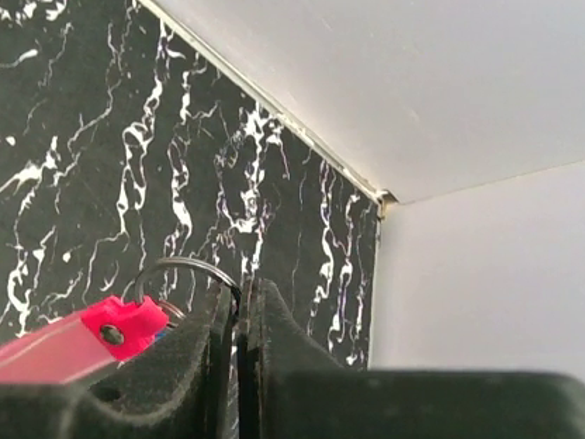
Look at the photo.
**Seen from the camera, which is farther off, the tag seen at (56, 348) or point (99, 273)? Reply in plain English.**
Point (99, 273) is farther.

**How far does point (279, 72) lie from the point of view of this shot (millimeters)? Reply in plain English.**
About 620 mm from the camera.

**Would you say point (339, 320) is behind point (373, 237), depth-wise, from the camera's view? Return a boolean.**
False

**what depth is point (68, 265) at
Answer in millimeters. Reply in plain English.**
394 mm, roughly.

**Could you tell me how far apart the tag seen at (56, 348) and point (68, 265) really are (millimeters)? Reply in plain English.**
They're about 258 mm apart.

